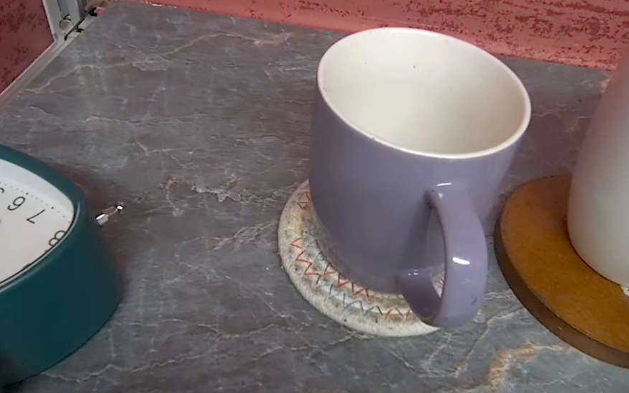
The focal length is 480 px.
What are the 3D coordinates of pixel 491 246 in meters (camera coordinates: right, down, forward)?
(0.096, 0.025, 0.264)

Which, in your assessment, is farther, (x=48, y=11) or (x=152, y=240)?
(x=48, y=11)

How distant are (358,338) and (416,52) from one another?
5.00 inches

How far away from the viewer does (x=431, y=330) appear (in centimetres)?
22.7

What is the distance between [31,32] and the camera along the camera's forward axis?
16.82 inches

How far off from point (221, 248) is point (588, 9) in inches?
14.33

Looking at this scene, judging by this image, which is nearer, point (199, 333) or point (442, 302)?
point (442, 302)

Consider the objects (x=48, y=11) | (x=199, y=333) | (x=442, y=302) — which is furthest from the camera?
(x=48, y=11)

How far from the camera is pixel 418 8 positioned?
0.425 metres

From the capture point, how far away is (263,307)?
22.9 cm

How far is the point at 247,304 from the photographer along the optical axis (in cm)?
23.1

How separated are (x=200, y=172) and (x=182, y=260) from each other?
0.061 metres

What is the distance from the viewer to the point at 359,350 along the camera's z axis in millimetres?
218

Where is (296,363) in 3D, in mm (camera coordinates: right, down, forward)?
(-8, 67, 212)

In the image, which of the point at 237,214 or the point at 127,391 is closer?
the point at 127,391

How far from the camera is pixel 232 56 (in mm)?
377

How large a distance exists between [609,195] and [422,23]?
0.267m

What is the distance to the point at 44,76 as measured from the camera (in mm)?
340

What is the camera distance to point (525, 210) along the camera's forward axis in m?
0.268

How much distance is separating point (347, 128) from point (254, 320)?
99mm

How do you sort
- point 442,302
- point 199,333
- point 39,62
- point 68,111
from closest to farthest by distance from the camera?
point 442,302 → point 199,333 → point 68,111 → point 39,62

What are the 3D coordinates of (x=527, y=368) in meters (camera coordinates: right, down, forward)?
(0.094, 0.071, 0.218)

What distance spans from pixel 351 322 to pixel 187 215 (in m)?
0.105
